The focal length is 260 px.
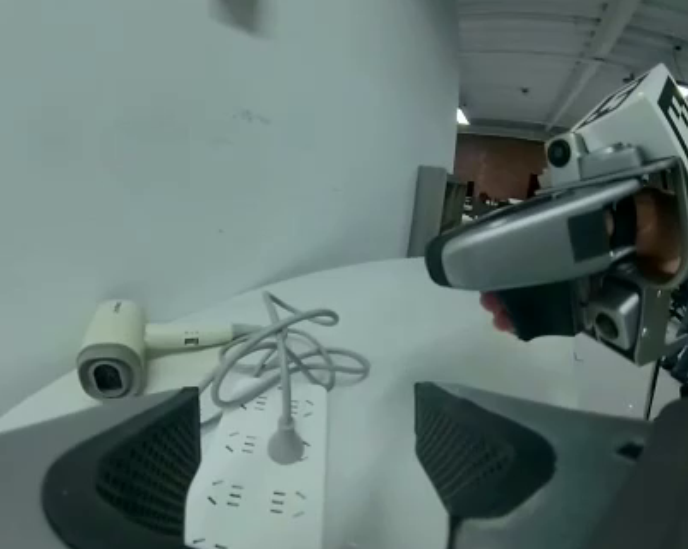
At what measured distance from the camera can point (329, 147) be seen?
55.8 centimetres

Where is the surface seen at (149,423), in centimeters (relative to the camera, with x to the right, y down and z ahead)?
(-5.5, 4.4, 5.7)

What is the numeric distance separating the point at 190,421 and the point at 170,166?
0.332 m

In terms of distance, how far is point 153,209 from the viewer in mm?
276

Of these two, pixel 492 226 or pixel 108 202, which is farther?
pixel 108 202

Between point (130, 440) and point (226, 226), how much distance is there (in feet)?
1.259

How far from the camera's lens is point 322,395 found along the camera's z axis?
0.249 metres

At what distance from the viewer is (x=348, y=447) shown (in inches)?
8.09

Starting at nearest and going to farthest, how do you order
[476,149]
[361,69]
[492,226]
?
[492,226] < [361,69] < [476,149]

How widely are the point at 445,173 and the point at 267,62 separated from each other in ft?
3.108

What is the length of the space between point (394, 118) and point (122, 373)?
0.974 meters

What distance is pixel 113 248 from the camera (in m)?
0.244

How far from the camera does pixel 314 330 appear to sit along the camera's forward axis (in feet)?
1.210

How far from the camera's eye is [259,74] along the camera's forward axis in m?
0.346

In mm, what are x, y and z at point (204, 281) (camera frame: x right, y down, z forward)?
(-220, 12, 373)

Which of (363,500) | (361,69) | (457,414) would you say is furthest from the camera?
(361,69)

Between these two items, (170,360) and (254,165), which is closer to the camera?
(170,360)

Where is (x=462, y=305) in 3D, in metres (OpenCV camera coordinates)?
(0.227, 0.059, 0.477)

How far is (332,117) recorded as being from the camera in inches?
21.09

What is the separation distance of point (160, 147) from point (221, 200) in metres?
0.123

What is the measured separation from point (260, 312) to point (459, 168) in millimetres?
6213

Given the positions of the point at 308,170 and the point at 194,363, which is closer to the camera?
the point at 194,363

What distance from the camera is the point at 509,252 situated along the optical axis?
86 millimetres
